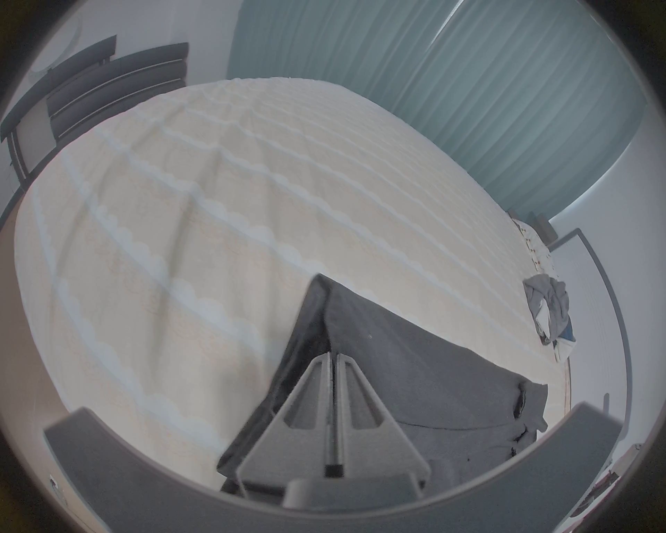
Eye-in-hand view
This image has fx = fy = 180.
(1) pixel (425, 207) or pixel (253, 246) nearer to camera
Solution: pixel (253, 246)
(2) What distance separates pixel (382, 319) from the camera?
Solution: ~0.151 metres
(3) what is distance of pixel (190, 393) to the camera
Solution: ~0.081 metres
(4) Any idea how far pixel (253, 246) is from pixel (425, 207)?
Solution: ~0.307 metres
